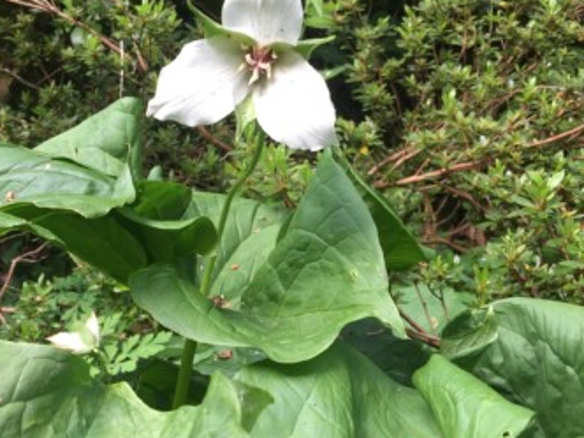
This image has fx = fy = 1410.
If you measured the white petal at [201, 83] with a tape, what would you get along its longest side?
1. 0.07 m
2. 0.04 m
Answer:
2.
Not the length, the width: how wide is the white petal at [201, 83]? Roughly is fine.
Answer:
0.03 m.
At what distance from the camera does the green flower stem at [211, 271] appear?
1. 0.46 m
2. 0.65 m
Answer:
2.
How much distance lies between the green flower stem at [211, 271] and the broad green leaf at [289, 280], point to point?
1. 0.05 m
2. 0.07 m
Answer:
1.
